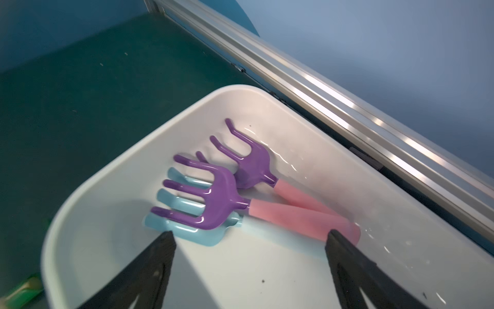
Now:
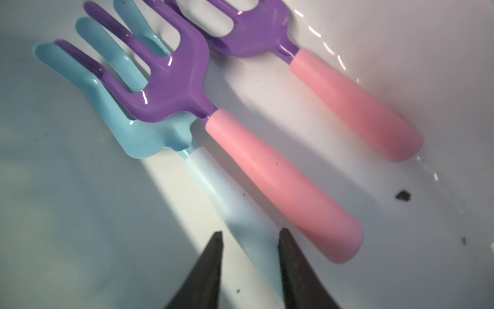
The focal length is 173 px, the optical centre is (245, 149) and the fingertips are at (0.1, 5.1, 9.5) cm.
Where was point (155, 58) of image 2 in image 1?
[203, 191]
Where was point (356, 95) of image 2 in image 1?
[316, 203]
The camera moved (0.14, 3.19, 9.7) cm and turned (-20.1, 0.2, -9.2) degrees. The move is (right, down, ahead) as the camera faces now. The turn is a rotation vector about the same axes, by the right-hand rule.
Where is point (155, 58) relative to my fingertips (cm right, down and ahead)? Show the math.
Match in image 1: (203, 191)
Lens distortion: small, but non-square pixels can throw off triangulation
Estimated depth ≈ 11.8 cm
Right of the camera ≈ -6.2 cm
Down from the camera ≈ -5.8 cm
From the fingertips = (right, down, depth) - fingertips = (-6.2, -5.8, 11.8) - (0.1, 5.1, 9.5) = (-6.3, -10.9, 2.3) cm
Between the fingers? no
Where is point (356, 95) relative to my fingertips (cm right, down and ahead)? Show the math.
Match in image 1: (316, 203)
Lens distortion: small, but non-square pixels can throw off triangulation
Estimated depth ≈ 11.7 cm
Right of the camera ≈ 7.5 cm
Down from the camera ≈ -3.4 cm
From the fingertips = (right, down, depth) - fingertips = (7.5, -3.4, 11.7) - (0.1, 5.1, 9.5) = (7.4, -8.5, 2.2) cm
Between the fingers? no
